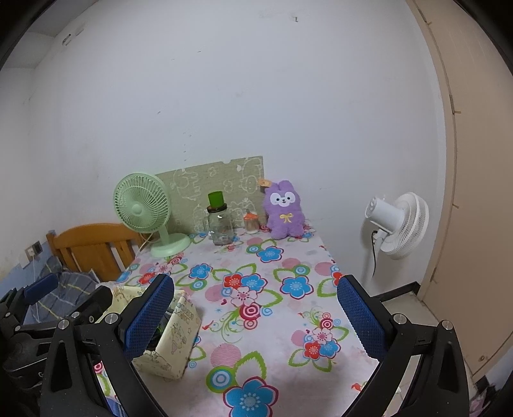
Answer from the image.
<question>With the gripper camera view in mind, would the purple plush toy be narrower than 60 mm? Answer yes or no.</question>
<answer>no</answer>
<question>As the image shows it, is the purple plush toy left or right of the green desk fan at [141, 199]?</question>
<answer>right</answer>
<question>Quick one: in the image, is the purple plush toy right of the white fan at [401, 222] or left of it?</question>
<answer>left</answer>
